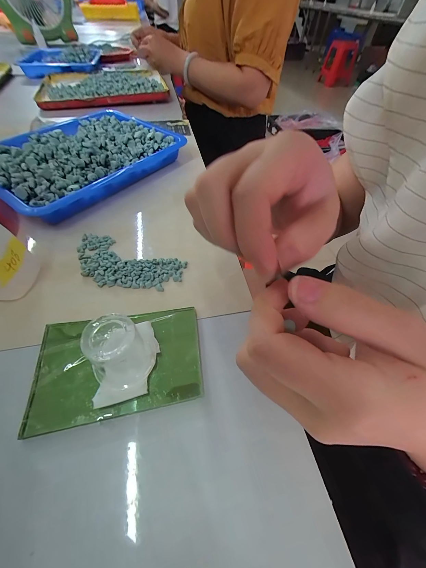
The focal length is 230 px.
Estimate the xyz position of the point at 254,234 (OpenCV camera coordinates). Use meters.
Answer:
(0.019, -0.022, 0.102)

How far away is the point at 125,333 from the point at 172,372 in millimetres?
44

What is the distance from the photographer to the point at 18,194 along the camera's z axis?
0.217 metres

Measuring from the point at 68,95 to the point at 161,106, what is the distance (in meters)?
0.168

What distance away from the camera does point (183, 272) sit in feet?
0.657

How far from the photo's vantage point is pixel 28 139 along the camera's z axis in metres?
0.280

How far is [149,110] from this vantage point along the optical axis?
45.9cm

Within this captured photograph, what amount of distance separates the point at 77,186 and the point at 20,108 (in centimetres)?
39.1

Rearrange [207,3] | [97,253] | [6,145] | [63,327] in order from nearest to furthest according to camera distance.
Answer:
[63,327]
[97,253]
[6,145]
[207,3]

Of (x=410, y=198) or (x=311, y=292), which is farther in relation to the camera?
(x=410, y=198)

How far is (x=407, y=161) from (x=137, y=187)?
27.0 cm

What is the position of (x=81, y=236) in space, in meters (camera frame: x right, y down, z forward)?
(-0.127, -0.046, 0.219)

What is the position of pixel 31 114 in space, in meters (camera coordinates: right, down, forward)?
(-0.359, -0.335, 0.449)

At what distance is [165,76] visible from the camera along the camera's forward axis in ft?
1.858

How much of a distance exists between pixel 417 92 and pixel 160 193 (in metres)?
0.240

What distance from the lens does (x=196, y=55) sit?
565 mm

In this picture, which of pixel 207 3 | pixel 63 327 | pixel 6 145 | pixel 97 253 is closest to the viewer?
pixel 63 327

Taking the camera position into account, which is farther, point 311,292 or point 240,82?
point 240,82

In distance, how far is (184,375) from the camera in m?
0.146

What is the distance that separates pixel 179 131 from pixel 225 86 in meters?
0.328

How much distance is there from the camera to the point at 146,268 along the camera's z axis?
0.197 meters

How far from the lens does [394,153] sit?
0.665 feet

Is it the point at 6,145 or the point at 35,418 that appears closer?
the point at 35,418
